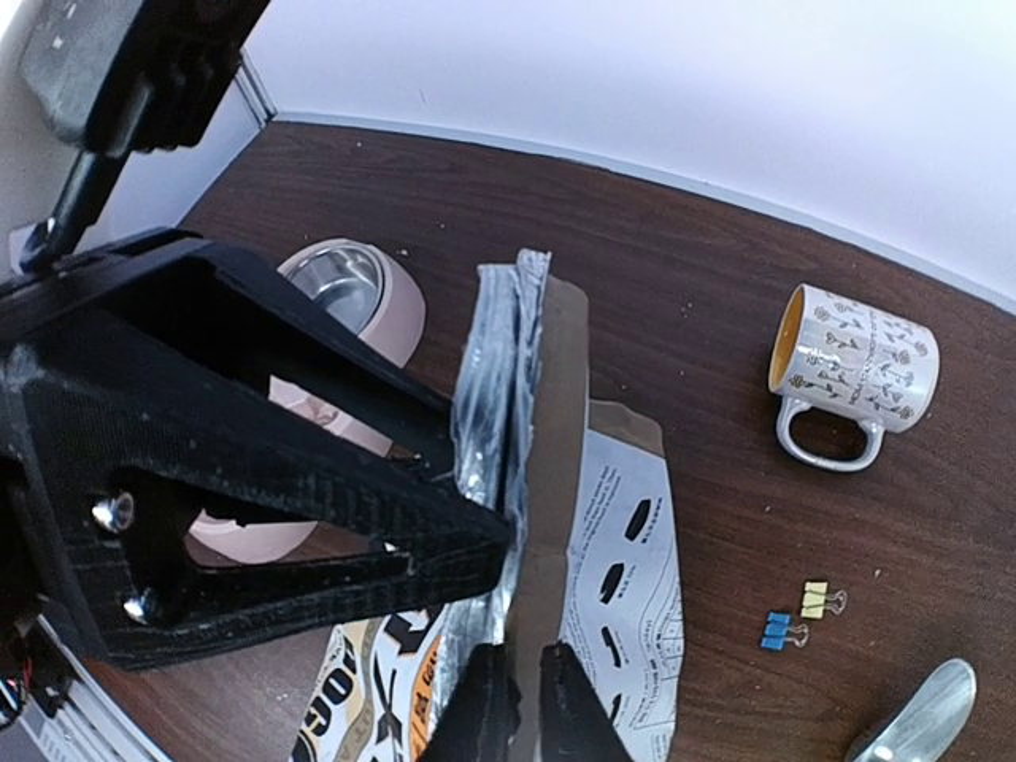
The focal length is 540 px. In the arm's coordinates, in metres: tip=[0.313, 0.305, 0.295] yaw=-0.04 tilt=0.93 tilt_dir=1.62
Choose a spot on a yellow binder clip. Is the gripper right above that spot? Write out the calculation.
Yellow binder clip: at (819, 599)
Going straight down, the gripper lands at: (524, 665)
Gap right in the picture ≈ 0.182 m
Gap up in the picture ≈ 0.019 m
Picture right, in the arm's axes = (cos(yaw), sin(yaw)) = (cos(-0.04), sin(-0.04)) = (0.999, -0.040)
Picture up, in the arm's axes = (-sin(yaw), cos(yaw)) = (0.040, 0.999)
Move = gap right × picture right + gap up × picture up = 0.182 × (0.999, -0.040) + 0.019 × (0.040, 0.999) = (0.183, 0.012) m
Goal = tip + move = (0.313, 0.305) + (0.183, 0.012) = (0.496, 0.317) m
Length of the move = √(0.183² + 0.012²) = 0.183 m
Lined up (within 0.02 m)? 0.183 ≥ 0.02, so no
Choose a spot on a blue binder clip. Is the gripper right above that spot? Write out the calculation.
Blue binder clip: at (777, 631)
Going straight down, the gripper lands at: (524, 665)
Gap right in the picture ≈ 0.147 m
Gap up in the picture ≈ 0.002 m
Picture right, in the arm's axes = (cos(yaw), sin(yaw)) = (cos(-0.04), sin(-0.04)) = (0.999, -0.040)
Picture up, in the arm's axes = (-sin(yaw), cos(yaw)) = (0.040, 0.999)
Move = gap right × picture right + gap up × picture up = 0.147 × (0.999, -0.040) + 0.002 × (0.040, 0.999) = (0.147, -0.004) m
Goal = tip + move = (0.313, 0.305) + (0.147, -0.004) = (0.460, 0.301) m
Length of the move = √(0.147² + (-0.004)²) = 0.147 m
Lined up (within 0.02 m)? 0.147 ≥ 0.02, so no
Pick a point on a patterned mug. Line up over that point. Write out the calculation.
Patterned mug: at (850, 369)
Going straight down, the gripper lands at: (524, 665)
Gap right in the picture ≈ 0.209 m
Gap up in the picture ≈ 0.165 m
Picture right, in the arm's axes = (cos(yaw), sin(yaw)) = (cos(-0.04), sin(-0.04)) = (0.999, -0.040)
Picture up, in the arm's axes = (-sin(yaw), cos(yaw)) = (0.040, 0.999)
Move = gap right × picture right + gap up × picture up = 0.209 × (0.999, -0.040) + 0.165 × (0.040, 0.999) = (0.215, 0.156) m
Goal = tip + move = (0.313, 0.305) + (0.215, 0.156) = (0.528, 0.461) m
Length of the move = √(0.215² + 0.156²) = 0.266 m
Lined up before the move (within 0.02 m)? 0.266 ≥ 0.02, so no
